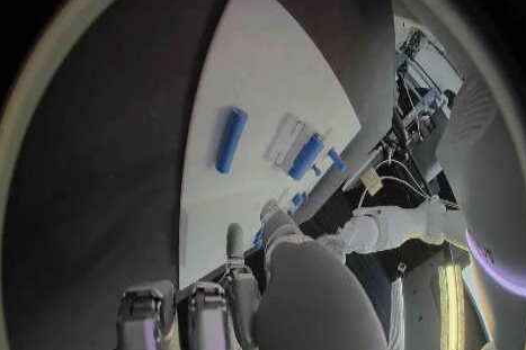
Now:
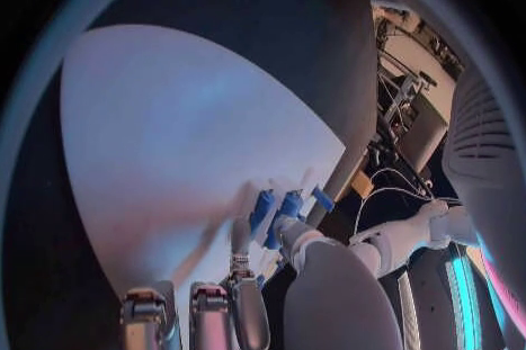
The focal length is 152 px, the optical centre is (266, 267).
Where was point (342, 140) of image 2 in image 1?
[359, 119]
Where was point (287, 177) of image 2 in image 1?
[314, 125]
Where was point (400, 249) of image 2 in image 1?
[397, 231]
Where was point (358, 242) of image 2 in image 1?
[361, 215]
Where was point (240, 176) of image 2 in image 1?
[288, 104]
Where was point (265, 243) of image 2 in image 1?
[290, 169]
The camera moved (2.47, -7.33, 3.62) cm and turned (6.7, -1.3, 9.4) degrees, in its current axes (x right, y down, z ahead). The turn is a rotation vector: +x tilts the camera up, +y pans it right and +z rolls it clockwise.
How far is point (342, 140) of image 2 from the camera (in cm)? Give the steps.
In image 1: (359, 119)
Lens distortion: too large to triangulate
Estimated depth ≈ 22.9 cm
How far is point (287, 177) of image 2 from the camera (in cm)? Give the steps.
In image 1: (314, 125)
Lens distortion: too large to triangulate
Estimated depth ≈ 16.5 cm
